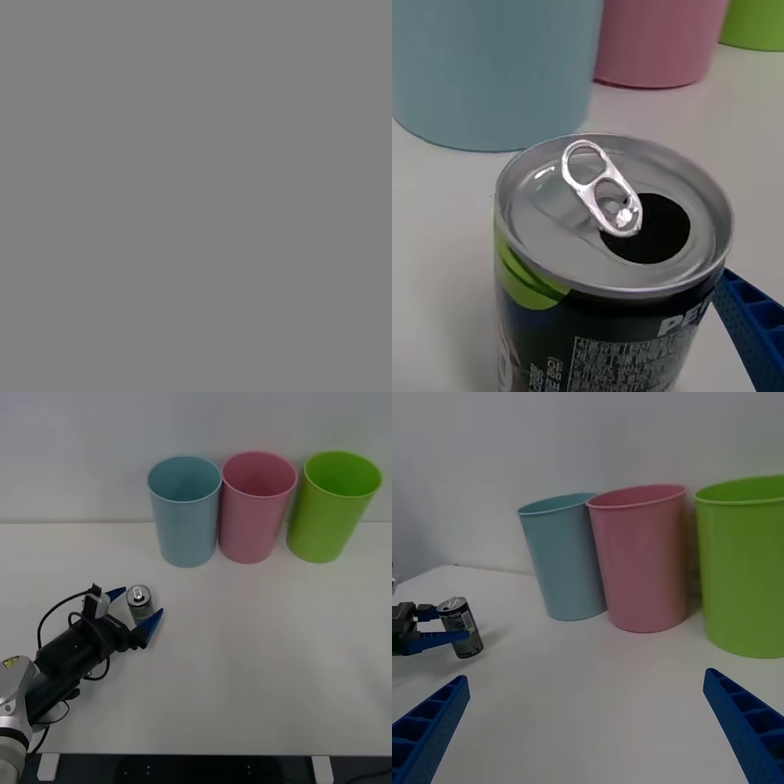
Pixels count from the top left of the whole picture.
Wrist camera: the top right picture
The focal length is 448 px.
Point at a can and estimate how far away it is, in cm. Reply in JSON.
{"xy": [607, 316], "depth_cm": 8.3}
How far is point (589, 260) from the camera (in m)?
0.086
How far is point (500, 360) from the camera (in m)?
0.121
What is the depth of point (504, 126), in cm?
28.5
